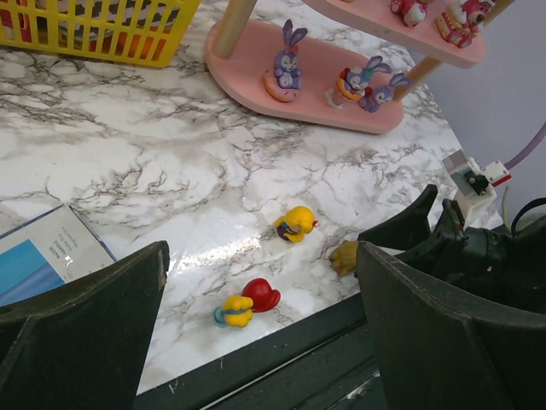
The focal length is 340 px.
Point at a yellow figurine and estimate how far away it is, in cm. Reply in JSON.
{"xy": [299, 222], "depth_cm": 39.6}
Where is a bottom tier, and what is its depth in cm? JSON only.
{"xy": [240, 74], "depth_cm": 47.6}
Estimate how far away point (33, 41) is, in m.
0.36
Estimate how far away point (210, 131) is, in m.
0.45
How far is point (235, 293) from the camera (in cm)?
37.9
